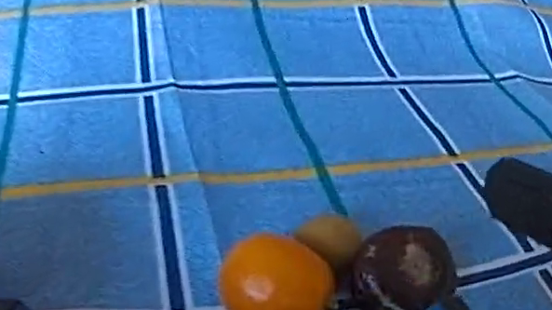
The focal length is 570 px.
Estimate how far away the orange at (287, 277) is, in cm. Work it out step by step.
True size ≈ 3.8 cm
Edges: (219, 283), (332, 274)
Size in pixels = √((332 - 219)² + (283 - 274)²) = 113 px
Distance = focal length · true size / size in pixels = 570 · 3.8 / 113 = 19.2 cm
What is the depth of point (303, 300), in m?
0.18
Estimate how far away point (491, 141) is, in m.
0.30
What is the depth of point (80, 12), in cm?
35.5
